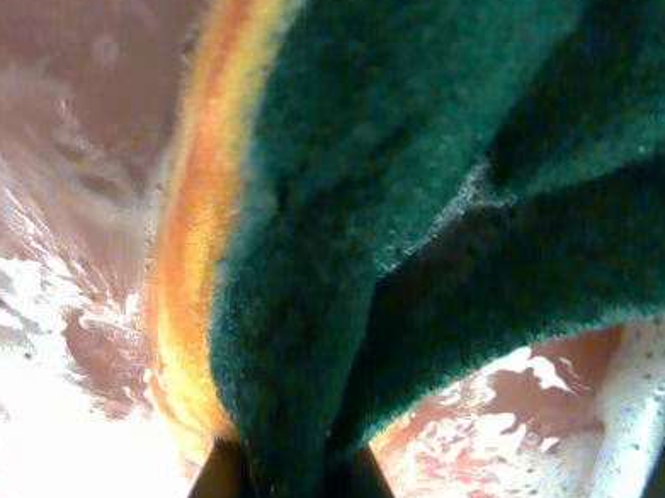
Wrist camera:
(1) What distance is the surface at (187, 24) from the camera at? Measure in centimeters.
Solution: 7.4 cm
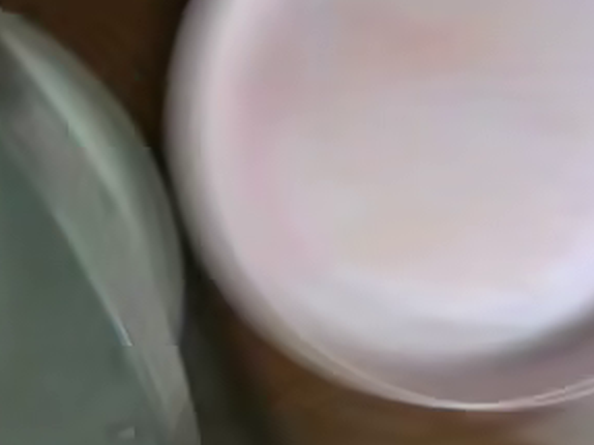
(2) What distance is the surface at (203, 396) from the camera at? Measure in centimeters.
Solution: 24.3 cm
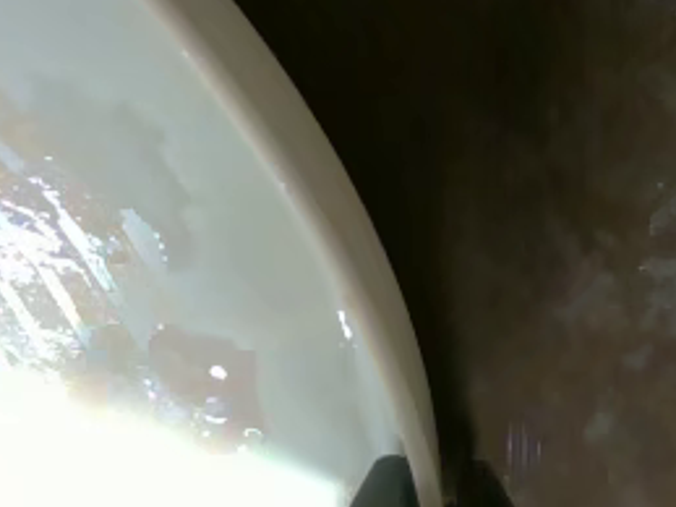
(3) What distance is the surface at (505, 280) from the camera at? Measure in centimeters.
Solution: 8.2 cm
